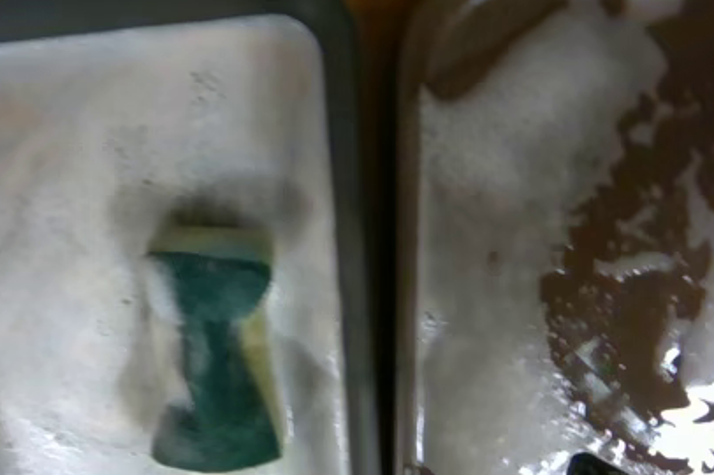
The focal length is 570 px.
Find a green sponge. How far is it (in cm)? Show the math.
Location: (210, 261)
Endpoints: (211, 228), (216, 471)
Apparent span = sqrt((216 - 211)^2 + (471 - 228)^2) = 243 px
Physical span: about 9.4 cm
Depth = focal length * physical span / apparent span = 570 * 9.4 / 243 = 22.0 cm
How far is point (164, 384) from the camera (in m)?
0.224
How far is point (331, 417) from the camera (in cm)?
25.1
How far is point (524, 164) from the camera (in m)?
0.225
